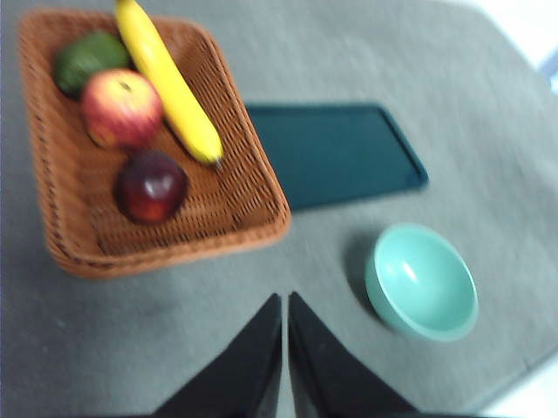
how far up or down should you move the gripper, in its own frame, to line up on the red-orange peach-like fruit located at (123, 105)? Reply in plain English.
You'd move 3.4 cm up.
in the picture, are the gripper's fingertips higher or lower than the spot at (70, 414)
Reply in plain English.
In the picture, the gripper's fingertips appear higher than the spot at (70, 414).
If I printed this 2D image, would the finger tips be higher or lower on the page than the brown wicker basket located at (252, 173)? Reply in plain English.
The finger tips are lower in the 2D image.
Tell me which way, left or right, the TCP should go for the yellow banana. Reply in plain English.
Left, as far as I can tell.
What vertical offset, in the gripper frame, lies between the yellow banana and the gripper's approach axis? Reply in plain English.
Looks like 5.2 cm up.
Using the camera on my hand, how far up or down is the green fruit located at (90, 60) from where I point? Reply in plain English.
Moving 7.2 cm up aligns it.
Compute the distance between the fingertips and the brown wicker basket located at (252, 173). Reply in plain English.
My estimate: 28.3 cm.
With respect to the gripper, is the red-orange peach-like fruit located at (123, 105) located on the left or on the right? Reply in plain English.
Hmm, left.
